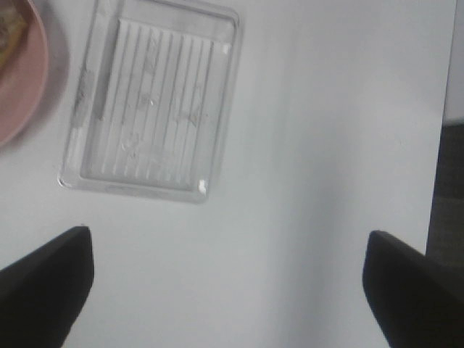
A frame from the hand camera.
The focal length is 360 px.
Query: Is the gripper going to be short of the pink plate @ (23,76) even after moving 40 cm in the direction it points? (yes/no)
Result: No.
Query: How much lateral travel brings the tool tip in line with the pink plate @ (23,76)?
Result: Left by 193 mm.
